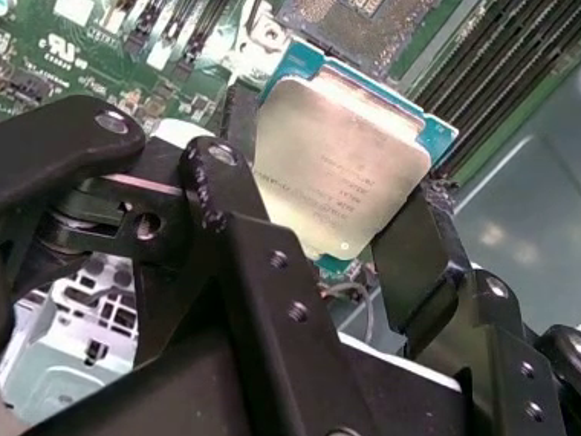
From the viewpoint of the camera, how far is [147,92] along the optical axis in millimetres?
257

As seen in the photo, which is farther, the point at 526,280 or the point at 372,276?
the point at 372,276

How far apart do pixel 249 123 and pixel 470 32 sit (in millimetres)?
146

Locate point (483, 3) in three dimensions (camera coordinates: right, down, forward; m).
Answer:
(0.075, -0.083, 0.231)

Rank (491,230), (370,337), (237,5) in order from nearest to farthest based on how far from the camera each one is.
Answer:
(237,5), (491,230), (370,337)

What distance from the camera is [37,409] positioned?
25.6cm

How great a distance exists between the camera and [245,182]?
4.13 inches

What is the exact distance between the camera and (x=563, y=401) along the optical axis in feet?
0.356

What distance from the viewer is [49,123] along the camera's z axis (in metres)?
0.093

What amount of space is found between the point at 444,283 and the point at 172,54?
16.3cm

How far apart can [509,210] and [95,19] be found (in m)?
0.185

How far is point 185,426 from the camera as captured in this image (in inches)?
2.52

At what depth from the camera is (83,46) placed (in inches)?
9.63

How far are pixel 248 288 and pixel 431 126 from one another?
0.081 metres

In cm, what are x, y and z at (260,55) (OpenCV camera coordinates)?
(-1.2, -6.4, 23.8)

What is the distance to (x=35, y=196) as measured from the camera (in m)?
0.083

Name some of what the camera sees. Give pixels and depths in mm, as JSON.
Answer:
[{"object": "cpu", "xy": [338, 176], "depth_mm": 146}]

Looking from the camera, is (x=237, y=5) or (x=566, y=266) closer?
(x=566, y=266)
